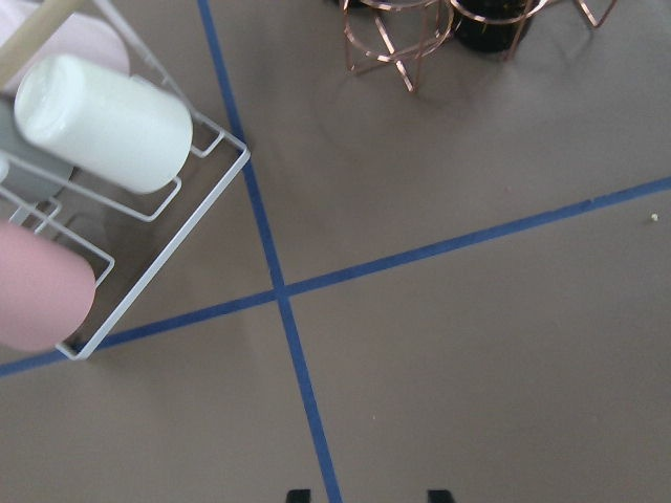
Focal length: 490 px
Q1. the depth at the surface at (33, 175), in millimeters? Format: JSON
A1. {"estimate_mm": 314}

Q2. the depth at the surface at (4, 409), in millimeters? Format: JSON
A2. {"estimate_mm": 391}

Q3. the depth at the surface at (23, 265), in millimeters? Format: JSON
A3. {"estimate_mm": 292}

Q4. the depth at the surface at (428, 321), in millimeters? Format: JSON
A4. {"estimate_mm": 385}

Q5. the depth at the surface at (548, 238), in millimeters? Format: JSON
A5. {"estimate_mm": 393}

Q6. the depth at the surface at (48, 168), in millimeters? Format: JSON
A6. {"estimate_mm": 319}

